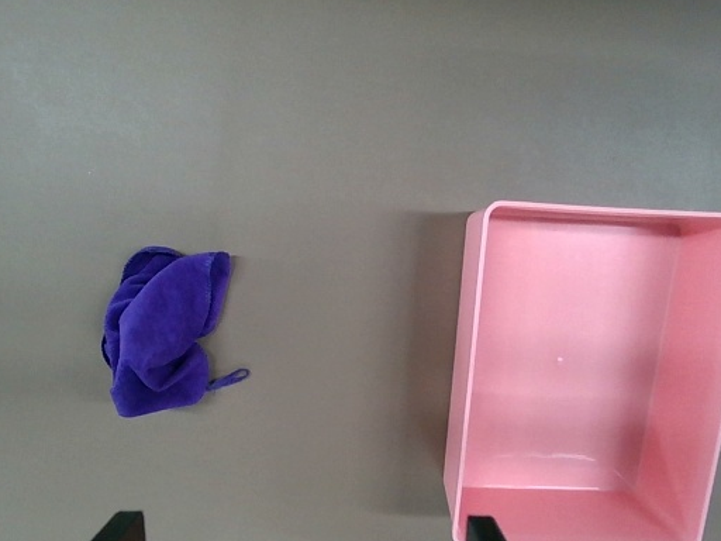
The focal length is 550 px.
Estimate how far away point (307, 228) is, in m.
0.546
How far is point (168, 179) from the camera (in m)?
0.534
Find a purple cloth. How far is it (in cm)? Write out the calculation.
Position in the image: (166, 303)
Opposite edges: (156, 247), (182, 406)
Size in the image = √((182 − 156)² + (406 − 247)²) = 161 px
Actual size ≈ 16.0 cm
Depth = focal length × actual size ÷ size in the image = 550 × 16.0 ÷ 161 = 54.7 cm
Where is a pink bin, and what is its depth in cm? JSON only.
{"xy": [604, 314], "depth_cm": 56.6}
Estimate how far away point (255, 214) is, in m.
0.543
